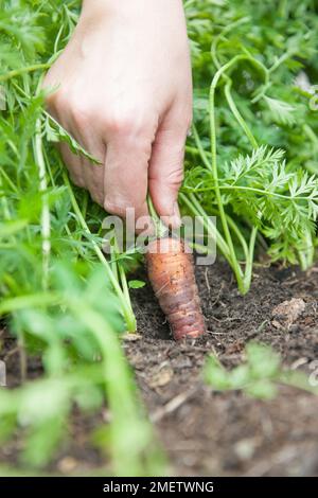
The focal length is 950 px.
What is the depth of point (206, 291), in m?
0.589
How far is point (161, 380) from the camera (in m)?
0.447
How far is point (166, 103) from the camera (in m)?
0.522
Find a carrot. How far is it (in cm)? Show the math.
Position in the image: (175, 286)
Edges: (160, 238), (191, 337)
Apparent span = √((191 - 160)² + (337 - 238)²) = 104 px
Real span ≈ 6.0 cm
Depth = focal length × real span / apparent span = 950 × 6.0 / 104 = 54.8 cm
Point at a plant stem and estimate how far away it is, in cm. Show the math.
Position in the image: (105, 263)
Edges: (63, 172), (135, 331)
Apparent span = √((135 - 63)² + (331 - 172)²) = 175 px
Real span ≈ 9.5 cm
Depth = focal length × real span / apparent span = 950 × 9.5 / 175 = 51.6 cm
